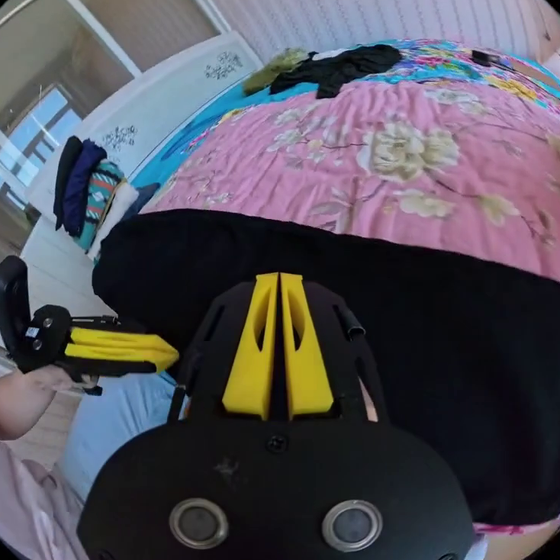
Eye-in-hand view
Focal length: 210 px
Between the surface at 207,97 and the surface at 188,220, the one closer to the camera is the surface at 188,220.
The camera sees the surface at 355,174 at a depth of 14 inches.
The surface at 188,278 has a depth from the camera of 15 inches.
